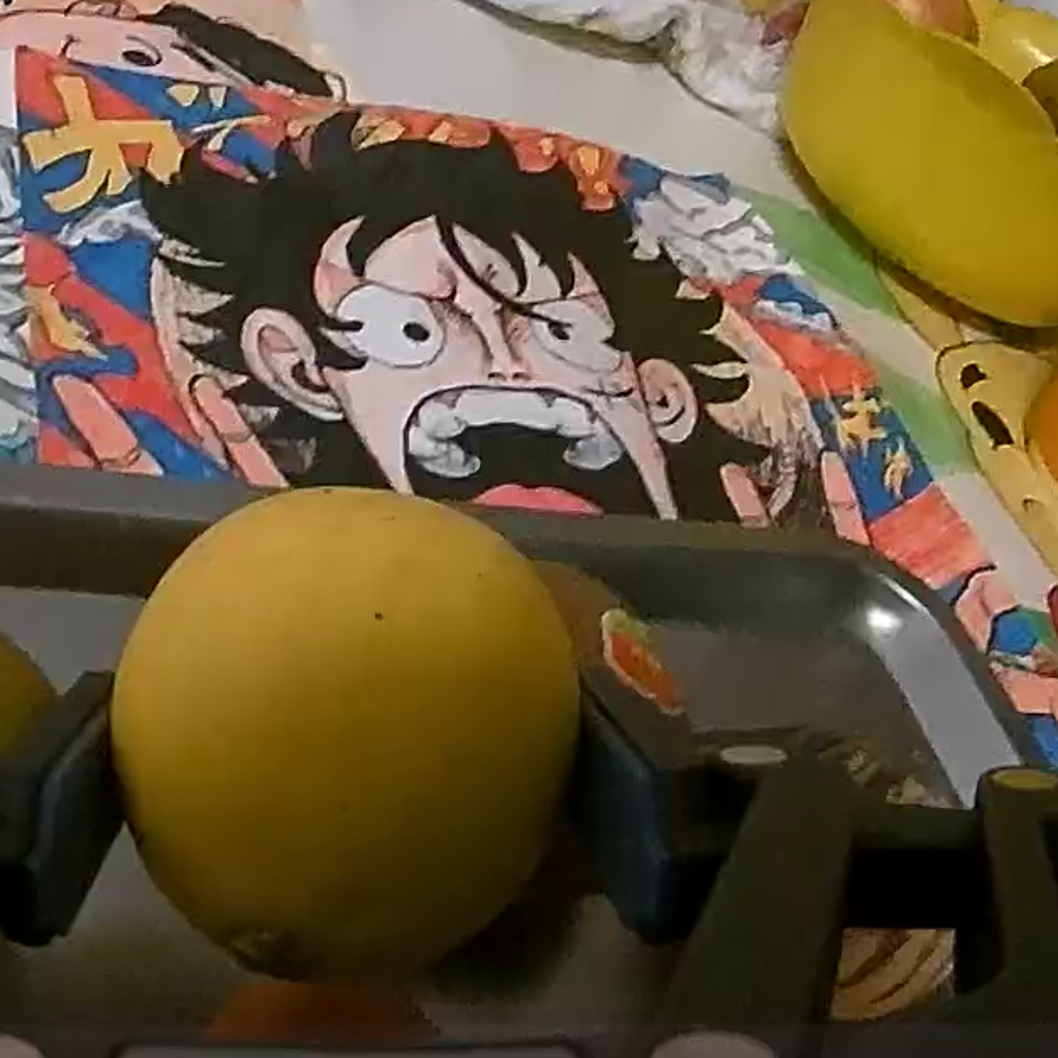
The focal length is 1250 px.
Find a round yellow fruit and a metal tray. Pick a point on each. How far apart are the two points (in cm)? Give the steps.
Round yellow fruit: at (349, 687), depth ≈ 12.2 cm
Metal tray: at (771, 632), depth ≈ 28.4 cm
Offset across the image ≈ 10.5 cm
Depth offset = 28.4 - 12.2 = 16.2 cm
Straight-line distance = √(offset across the image² + depth offset²) = √(10.5² + 16.2²) = 19.3 cm
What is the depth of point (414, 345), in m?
0.319
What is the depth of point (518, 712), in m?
0.126
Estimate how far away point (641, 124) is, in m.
0.483
